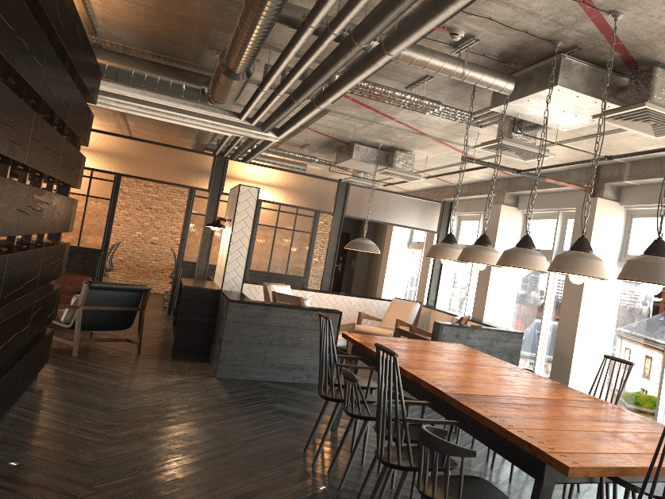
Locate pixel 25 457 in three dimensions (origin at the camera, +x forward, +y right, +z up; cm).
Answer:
(457, -172, -123)

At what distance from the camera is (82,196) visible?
480 inches

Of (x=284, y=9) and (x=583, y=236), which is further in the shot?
(x=284, y=9)

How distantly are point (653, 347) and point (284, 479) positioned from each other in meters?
4.71

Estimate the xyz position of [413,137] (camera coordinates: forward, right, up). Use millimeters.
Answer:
(8623, 1033, 1449)

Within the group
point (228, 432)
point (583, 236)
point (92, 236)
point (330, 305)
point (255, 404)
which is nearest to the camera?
point (583, 236)

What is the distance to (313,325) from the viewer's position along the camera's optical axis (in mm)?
7647

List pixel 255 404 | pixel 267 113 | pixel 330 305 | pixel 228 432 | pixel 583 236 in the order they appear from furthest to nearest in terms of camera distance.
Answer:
1. pixel 330 305
2. pixel 267 113
3. pixel 255 404
4. pixel 228 432
5. pixel 583 236

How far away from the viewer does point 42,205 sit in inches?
194

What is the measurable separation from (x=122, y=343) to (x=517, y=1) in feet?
22.4

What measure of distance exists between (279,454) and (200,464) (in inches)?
22.5

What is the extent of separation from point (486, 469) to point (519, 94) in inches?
115

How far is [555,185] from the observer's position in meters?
8.97

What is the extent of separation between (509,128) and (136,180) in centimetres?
1133

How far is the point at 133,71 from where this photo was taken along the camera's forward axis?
702cm

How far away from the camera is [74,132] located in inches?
227

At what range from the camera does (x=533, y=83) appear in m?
4.72

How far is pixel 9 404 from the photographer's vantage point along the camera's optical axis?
5084 millimetres

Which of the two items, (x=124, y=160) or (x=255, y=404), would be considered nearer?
(x=255, y=404)

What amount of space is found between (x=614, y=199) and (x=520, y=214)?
277 cm

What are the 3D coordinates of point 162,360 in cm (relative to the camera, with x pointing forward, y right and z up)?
(815, -178, -123)

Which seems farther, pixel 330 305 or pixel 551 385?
pixel 330 305

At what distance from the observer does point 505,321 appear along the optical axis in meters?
10.6
